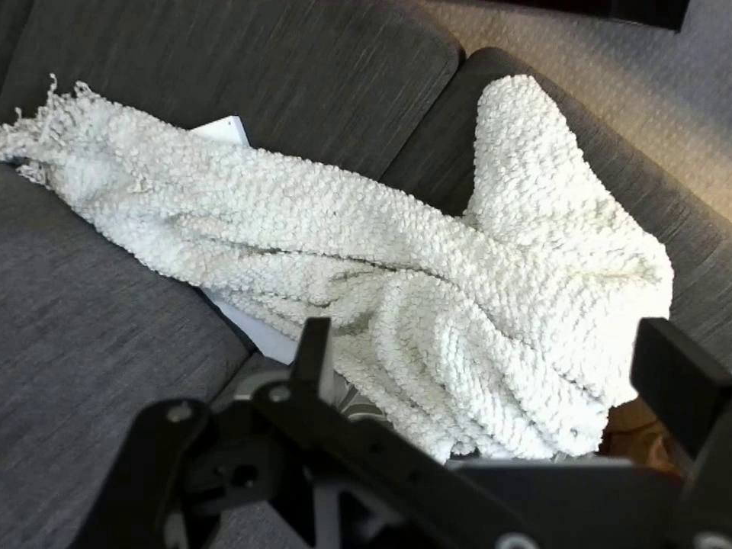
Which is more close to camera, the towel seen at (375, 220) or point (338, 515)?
point (338, 515)
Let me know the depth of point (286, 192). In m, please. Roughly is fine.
0.84
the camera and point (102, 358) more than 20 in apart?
Yes
